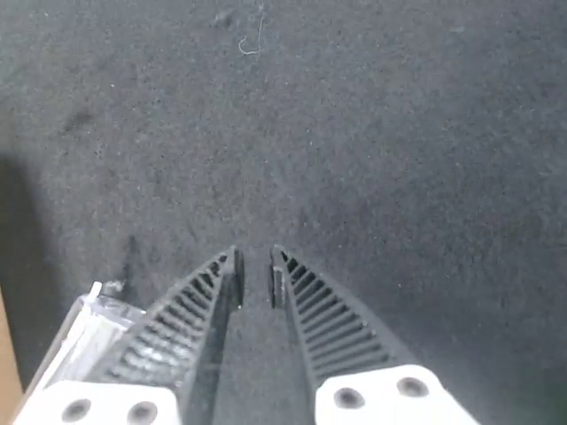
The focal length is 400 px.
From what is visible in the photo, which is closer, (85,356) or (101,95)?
(85,356)

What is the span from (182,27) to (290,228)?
0.12 m

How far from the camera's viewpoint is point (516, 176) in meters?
0.16

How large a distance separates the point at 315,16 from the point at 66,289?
17.3cm

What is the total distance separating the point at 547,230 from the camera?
0.15 metres

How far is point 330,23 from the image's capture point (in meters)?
0.19

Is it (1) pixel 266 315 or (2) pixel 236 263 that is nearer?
(2) pixel 236 263

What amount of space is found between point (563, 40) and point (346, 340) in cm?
16.1

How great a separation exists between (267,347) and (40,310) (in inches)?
4.26

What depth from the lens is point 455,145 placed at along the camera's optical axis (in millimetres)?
165

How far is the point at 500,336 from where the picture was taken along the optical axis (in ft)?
0.48

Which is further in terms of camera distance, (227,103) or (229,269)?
(227,103)

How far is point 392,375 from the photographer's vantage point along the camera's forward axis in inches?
3.12

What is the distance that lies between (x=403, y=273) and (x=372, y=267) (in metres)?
0.01

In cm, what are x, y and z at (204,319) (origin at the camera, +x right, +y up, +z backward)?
(-1.8, -2.8, -10.0)

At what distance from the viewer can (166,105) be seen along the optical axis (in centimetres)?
19.7

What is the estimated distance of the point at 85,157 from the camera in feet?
0.66

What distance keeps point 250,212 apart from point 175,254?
3.8 centimetres

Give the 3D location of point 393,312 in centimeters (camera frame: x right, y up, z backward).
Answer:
(4.5, -4.1, -15.7)

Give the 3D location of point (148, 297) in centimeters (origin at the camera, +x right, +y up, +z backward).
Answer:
(-5.7, -4.0, -17.8)

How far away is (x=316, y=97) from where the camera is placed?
7.17 inches
